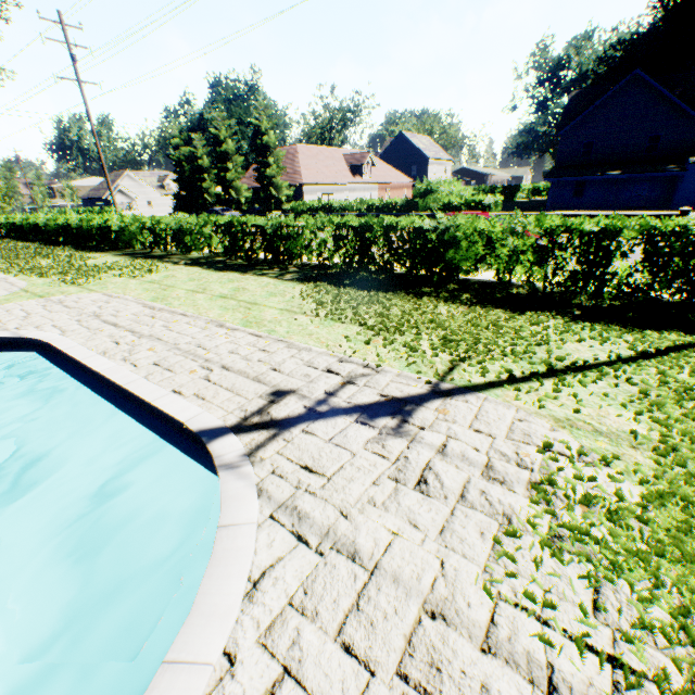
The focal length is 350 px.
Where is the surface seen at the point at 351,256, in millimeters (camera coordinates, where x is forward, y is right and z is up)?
(12164, 133, 3174)

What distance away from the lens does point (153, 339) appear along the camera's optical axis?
7.01 m

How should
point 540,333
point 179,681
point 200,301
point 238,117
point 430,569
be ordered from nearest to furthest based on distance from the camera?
1. point 179,681
2. point 430,569
3. point 540,333
4. point 200,301
5. point 238,117

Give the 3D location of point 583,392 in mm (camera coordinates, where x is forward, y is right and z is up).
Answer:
(4598, 3125, -596)

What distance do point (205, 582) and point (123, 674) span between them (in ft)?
12.0

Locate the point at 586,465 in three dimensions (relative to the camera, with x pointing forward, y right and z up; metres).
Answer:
(3.38, 2.33, -1.15)

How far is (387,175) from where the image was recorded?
50.1 meters

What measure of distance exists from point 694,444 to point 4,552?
400 inches

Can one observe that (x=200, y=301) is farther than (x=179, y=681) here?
Yes

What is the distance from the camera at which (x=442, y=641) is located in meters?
2.14

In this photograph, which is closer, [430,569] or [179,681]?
[179,681]

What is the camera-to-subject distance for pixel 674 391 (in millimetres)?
4496

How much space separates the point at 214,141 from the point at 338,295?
123ft

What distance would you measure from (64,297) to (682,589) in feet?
45.8

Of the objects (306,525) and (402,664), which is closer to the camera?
(402,664)

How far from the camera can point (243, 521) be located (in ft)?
9.65

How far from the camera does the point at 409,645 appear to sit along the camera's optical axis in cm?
213

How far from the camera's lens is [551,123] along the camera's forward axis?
70.4m

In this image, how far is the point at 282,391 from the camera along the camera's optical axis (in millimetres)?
4941

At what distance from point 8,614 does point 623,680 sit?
24.8ft

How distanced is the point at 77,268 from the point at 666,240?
19.0 metres

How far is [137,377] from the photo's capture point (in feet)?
17.8

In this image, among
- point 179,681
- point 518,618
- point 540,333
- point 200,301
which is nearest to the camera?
point 179,681
